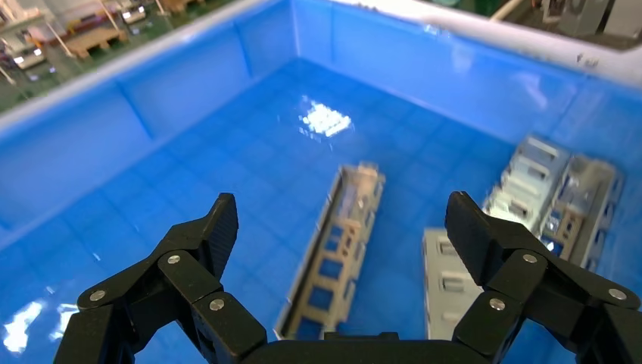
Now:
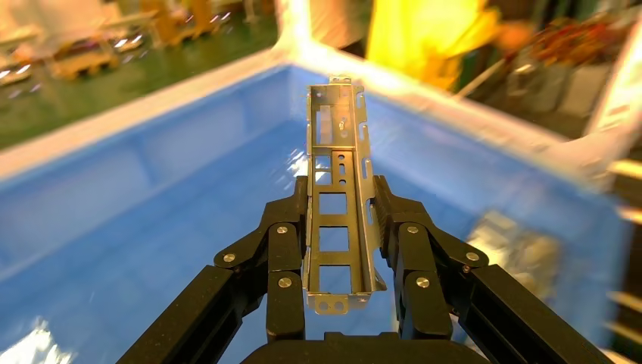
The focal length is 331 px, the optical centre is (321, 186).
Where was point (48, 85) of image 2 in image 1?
[63, 66]
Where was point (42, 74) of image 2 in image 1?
[55, 56]
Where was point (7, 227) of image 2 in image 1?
[0, 191]
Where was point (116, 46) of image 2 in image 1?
[124, 17]
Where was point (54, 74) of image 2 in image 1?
[67, 54]
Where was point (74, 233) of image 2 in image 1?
[74, 196]
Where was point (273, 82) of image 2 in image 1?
[272, 17]
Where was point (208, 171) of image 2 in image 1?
[209, 121]
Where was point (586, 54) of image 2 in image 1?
out of view
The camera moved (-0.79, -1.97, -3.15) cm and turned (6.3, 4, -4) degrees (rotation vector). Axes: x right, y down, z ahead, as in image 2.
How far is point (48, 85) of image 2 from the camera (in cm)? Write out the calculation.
Match in image 1: (63, 66)
Lens distortion: small
With the camera's turn undone = (63, 66) rotated by (-6.3, -4, 4) degrees = (43, 82)
Disparity in x = 43 - 48 = -5 px, too small to triangulate
Depth ≈ 194.8 cm
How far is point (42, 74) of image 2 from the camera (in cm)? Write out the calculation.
Match in image 1: (55, 56)
Lens distortion: small
With the camera's turn undone = (55, 56) rotated by (-6.3, -4, 4) degrees = (36, 71)
Disparity in x = 36 - 42 = -6 px, too small to triangulate
Depth ≈ 204.2 cm
